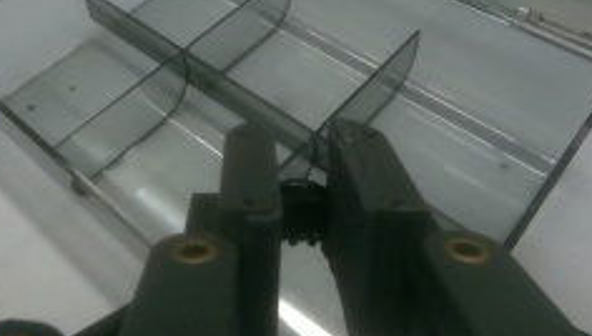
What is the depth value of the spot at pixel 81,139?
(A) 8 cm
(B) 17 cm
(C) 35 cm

B

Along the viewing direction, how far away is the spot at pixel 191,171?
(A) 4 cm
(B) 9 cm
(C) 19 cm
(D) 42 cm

C

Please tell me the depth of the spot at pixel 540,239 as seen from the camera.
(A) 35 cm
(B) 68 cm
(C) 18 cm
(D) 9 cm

C

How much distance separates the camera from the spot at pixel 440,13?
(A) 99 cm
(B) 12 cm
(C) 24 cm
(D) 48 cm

C

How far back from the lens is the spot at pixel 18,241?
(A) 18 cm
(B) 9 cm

A

